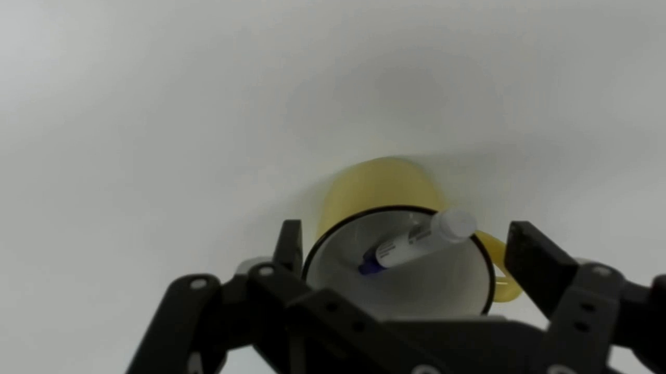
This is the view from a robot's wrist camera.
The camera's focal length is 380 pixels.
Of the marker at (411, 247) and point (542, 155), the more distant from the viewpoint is point (542, 155).
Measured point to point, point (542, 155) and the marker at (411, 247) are 13 cm apart.
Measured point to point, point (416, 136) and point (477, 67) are 5 cm apart.
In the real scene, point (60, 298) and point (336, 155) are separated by 25 cm, point to point.
